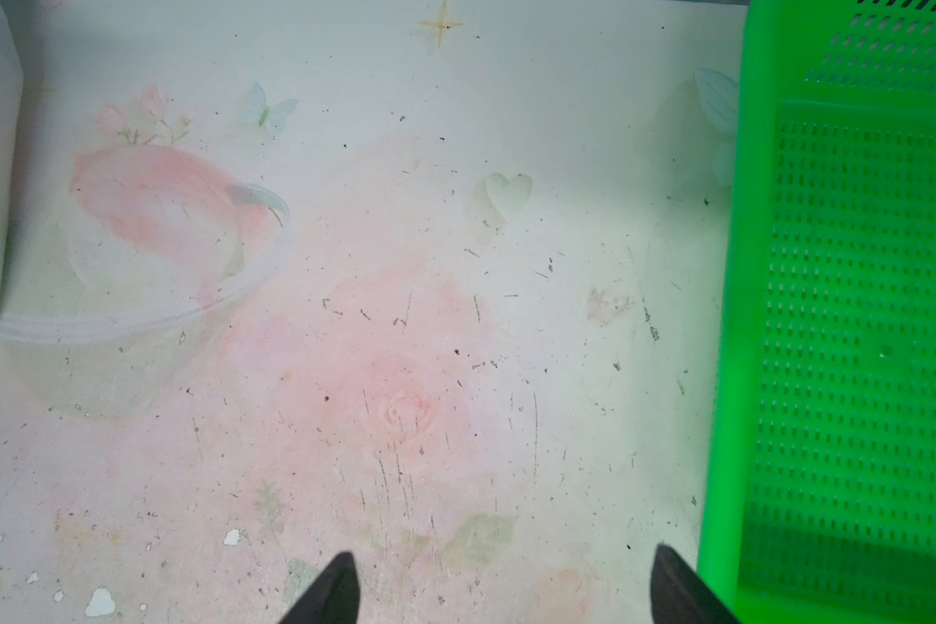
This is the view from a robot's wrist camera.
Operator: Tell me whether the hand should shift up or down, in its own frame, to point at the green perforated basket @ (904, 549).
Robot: In the tool frame, pointing straight at the green perforated basket @ (904, 549) requires the gripper to move down.
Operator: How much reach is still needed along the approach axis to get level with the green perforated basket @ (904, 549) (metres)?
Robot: The green perforated basket @ (904, 549) lies ahead of the gripper tips, along the gripper axis, by 0.111 metres.
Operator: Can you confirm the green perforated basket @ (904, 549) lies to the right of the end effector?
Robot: yes
